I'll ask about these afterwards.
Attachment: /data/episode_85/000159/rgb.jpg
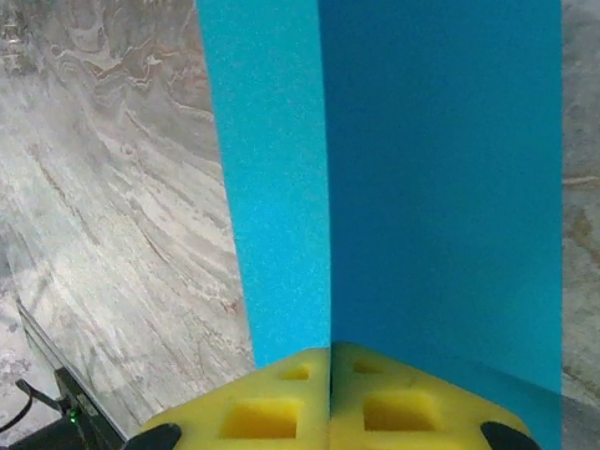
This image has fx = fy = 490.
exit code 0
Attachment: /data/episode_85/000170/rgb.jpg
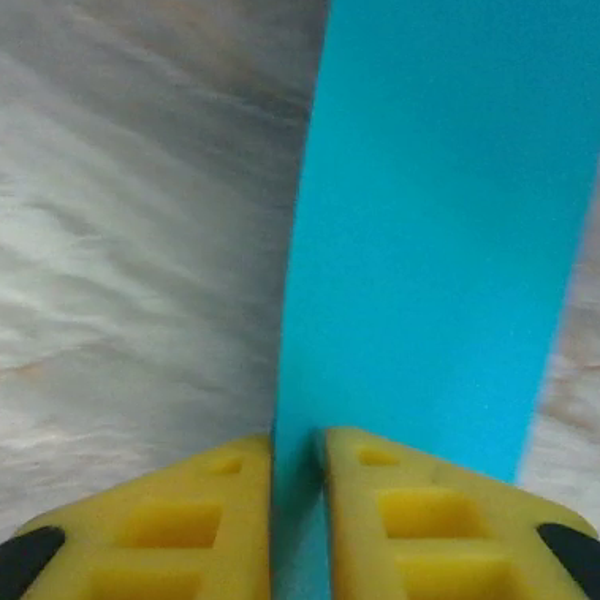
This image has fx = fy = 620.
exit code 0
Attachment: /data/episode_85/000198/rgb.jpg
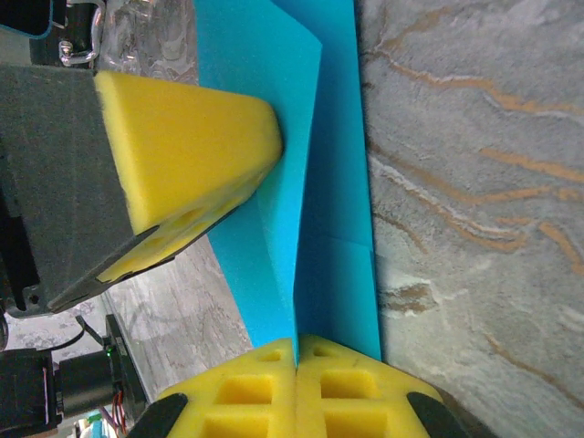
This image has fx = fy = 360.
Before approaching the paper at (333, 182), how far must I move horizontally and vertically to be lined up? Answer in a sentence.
Lining up the fingers on the paper at (333, 182) means moving them 9 mm to the right and 43 mm up.
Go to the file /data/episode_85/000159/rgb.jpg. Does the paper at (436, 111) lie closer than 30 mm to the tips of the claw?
no
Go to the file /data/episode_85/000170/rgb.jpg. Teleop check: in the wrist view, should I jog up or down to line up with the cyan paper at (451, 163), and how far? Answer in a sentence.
In the gripper's frame, the cyan paper at (451, 163) sits relative to its pointing line, up or down, at 29 mm up.
